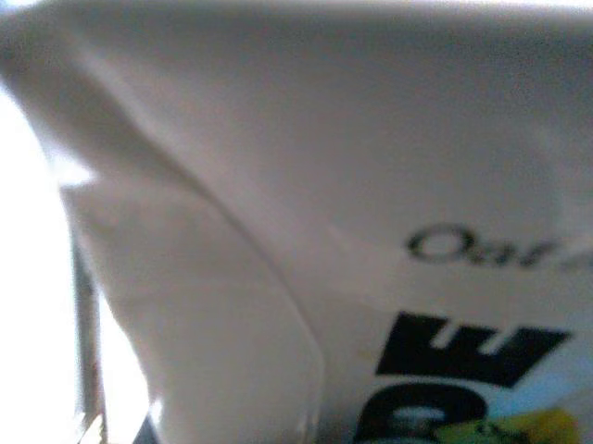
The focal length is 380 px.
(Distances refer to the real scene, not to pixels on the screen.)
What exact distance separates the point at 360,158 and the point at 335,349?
0.065 meters

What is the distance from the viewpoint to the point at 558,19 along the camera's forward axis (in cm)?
10.3

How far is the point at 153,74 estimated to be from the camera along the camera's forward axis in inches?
5.85

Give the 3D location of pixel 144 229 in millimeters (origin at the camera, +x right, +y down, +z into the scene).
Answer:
(-62, 4, 150)

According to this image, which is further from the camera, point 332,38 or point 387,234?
point 332,38

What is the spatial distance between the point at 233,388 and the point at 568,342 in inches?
3.47

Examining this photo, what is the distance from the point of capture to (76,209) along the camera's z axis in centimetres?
9.0

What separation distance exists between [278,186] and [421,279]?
67 mm

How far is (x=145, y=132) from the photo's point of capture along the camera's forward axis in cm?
14.6

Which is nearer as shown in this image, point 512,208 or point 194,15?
point 512,208

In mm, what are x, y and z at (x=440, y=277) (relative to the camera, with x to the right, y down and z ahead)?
(40, 16, 108)

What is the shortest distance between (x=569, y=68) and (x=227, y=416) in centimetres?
13.2

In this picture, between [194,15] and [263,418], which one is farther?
[194,15]

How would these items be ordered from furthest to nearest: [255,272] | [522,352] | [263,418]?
[255,272] → [263,418] → [522,352]

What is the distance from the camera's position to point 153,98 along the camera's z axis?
145 millimetres

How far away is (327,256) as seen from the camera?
0.118 metres

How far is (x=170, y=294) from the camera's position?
0.133m

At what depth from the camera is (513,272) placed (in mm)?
101

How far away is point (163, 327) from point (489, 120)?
0.121m

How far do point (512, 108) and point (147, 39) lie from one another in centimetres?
14.0

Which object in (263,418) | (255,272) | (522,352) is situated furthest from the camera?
(255,272)

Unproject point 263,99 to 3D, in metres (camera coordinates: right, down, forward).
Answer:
(-0.014, -0.049, 0.151)

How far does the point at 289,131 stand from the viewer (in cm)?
14.8
